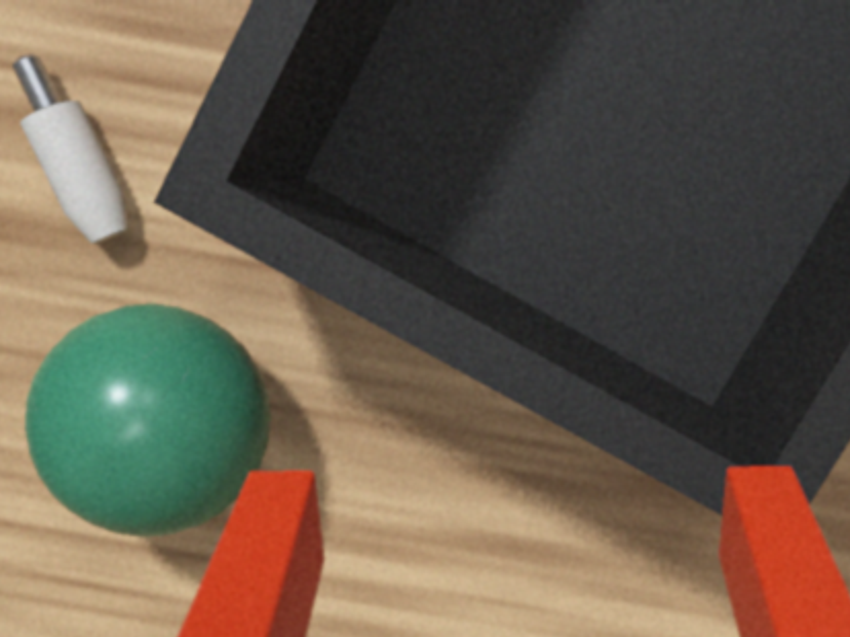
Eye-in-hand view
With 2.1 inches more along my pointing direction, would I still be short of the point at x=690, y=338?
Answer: Yes
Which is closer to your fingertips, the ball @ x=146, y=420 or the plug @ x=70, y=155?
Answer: Of the ball @ x=146, y=420 and the plug @ x=70, y=155, the one with less distance to the fingertips is the ball.
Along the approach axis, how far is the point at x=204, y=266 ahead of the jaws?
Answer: The gripper's remaining advance to be level with the point at x=204, y=266 is 5.1 inches.
